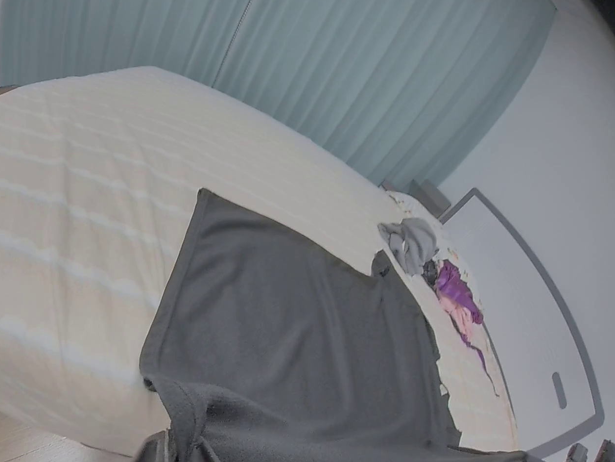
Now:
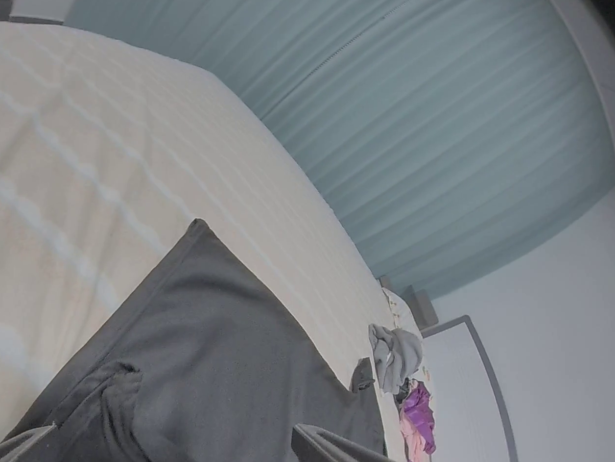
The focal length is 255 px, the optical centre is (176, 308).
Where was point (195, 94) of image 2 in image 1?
[151, 95]
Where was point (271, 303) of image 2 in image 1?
[276, 227]
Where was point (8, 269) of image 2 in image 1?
[108, 252]
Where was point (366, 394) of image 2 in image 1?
[388, 277]
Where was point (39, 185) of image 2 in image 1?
[97, 202]
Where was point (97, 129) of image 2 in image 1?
[106, 155]
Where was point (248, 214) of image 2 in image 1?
[235, 172]
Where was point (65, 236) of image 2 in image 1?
[129, 226]
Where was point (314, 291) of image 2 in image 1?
[311, 210]
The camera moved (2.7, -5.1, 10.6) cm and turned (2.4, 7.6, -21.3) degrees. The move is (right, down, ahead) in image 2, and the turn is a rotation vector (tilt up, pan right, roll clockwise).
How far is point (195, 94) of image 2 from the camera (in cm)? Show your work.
Match in image 1: (151, 95)
Lens distortion: too large to triangulate
Depth by eye ~ 54.5 cm
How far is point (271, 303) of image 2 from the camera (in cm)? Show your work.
Match in image 1: (276, 227)
Lens distortion: too large to triangulate
Depth by eye ~ 30.3 cm
